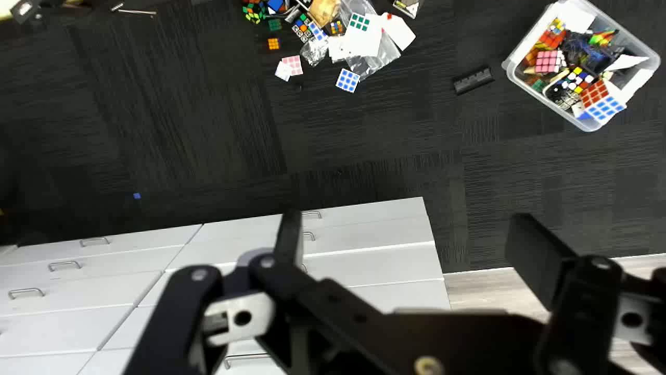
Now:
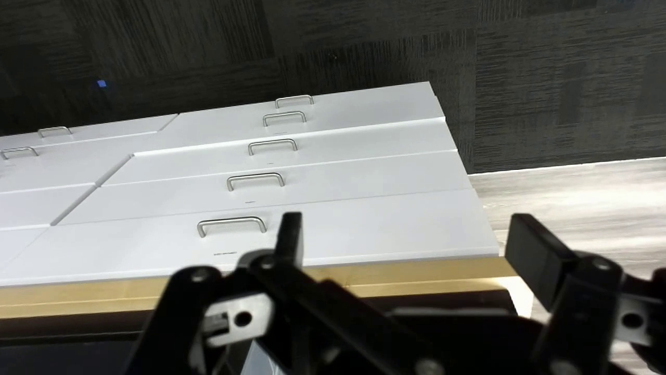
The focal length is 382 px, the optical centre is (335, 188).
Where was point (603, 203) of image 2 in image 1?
hidden
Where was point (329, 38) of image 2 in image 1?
[334, 158]
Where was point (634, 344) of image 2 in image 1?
on the gripper
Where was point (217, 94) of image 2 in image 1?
[237, 203]
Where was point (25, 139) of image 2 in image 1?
[68, 249]
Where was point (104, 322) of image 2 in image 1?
out of view
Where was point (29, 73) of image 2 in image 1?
[75, 188]
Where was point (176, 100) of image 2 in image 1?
[200, 209]
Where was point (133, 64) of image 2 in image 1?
[166, 180]
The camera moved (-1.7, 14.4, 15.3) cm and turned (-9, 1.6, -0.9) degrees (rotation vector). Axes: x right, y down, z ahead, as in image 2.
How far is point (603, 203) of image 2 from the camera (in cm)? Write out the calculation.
Match in image 1: hidden, so can't triangulate
Depth ≈ 142.3 cm
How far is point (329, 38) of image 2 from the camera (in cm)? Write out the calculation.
Match in image 1: (334, 158)
Lens distortion: small
With the camera's turn undone = (334, 158) rotated by (9, -1.6, 0.9) degrees = (324, 96)
Disparity in y = 96 − 38 = 58 px
Pixels from centre = 96 − 188 = -92 px
Depth = (focal length × move down − pixels from centre × move ahead) / disparity = (382 × 14.4 − (-92) × 15.3) / 58 = (5500.8 − (-1407.6)) / 58 = 6908.4 / 58 = 119.1 cm
